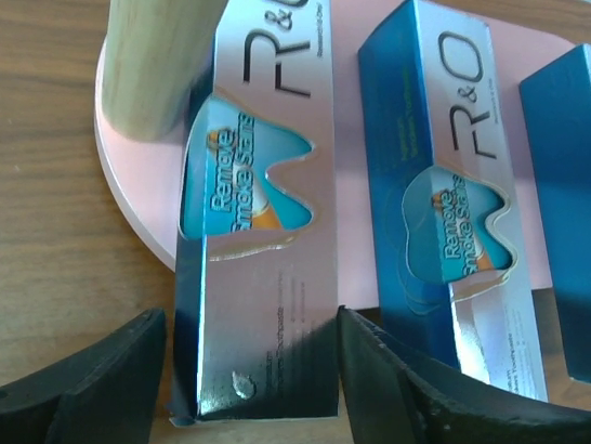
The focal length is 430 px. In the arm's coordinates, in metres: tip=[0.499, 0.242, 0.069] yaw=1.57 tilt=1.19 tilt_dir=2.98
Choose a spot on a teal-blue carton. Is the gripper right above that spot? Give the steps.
Teal-blue carton: pixel (452, 268)
Going straight down, the gripper lands at: (249, 317)
Offset right in the image ≈ 0.079 m
Offset up in the image ≈ 0.022 m
Image right, in the arm's axes = (cos(yaw), sin(yaw)) = (cos(1.57), sin(1.57)) = (0.001, 1.000)
Image up, in the arm's axes = (-sin(yaw), cos(yaw)) = (-1.000, 0.001)
Move = offset right × image right + offset up × image up = 0.079 × (0.001, 1.000) + 0.022 × (-1.000, 0.001) = (-0.022, 0.079) m
Goal = tip + move = (0.499, 0.242) + (-0.022, 0.079) = (0.477, 0.321) m
Length of the move = √((-0.022)² + 0.079²) = 0.082 m
Lined up (within 0.02 m)? 0.082 ≥ 0.02, so no
